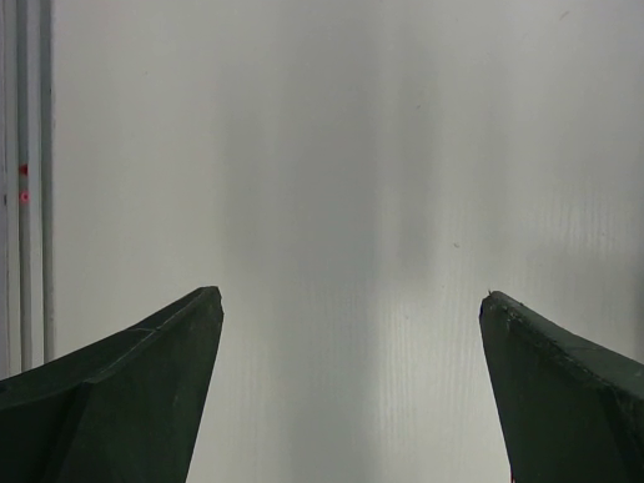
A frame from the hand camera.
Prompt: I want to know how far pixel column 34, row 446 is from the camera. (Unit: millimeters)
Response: 65 mm

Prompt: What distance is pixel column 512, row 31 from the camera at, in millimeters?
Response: 334 mm

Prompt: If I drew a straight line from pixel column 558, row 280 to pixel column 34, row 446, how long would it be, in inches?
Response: 13.5 in

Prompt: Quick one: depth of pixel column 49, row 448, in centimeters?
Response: 6.8 cm

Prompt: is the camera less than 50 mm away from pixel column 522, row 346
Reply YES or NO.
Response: NO

